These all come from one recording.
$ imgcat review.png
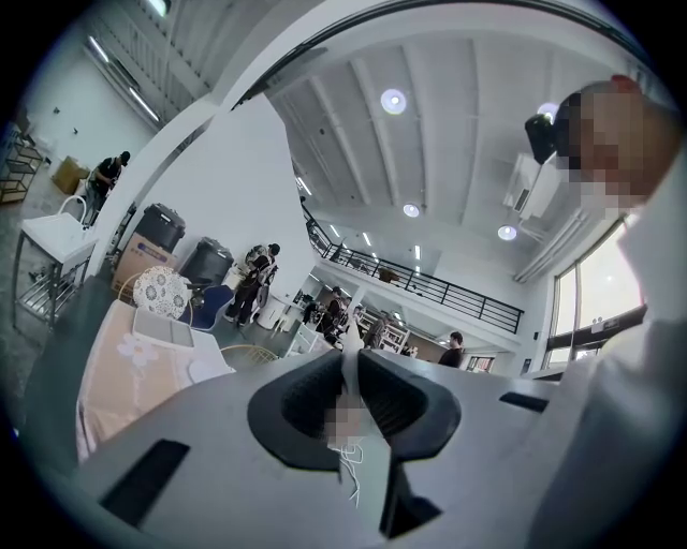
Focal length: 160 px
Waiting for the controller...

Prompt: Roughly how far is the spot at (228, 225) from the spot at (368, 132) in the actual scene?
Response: 4.91 m.

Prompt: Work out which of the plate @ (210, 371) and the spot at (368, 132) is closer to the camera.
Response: The plate @ (210, 371).

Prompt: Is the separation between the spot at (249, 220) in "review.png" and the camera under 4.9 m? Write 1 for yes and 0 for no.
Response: 1

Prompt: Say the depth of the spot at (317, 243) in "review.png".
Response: 6.93 m.

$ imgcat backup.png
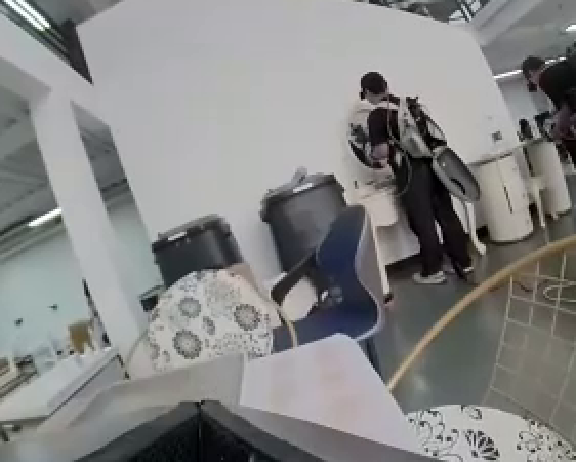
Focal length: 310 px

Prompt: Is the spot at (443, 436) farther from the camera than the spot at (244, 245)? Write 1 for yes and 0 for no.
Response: 0

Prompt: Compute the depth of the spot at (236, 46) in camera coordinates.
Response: 2.70 m.

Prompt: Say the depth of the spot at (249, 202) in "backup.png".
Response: 2.72 m.

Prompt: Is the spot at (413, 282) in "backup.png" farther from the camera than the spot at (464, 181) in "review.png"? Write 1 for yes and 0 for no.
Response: 0

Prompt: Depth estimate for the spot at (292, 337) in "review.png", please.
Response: 3.72 m.

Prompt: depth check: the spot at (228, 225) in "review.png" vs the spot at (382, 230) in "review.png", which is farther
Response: The spot at (382, 230) in "review.png".

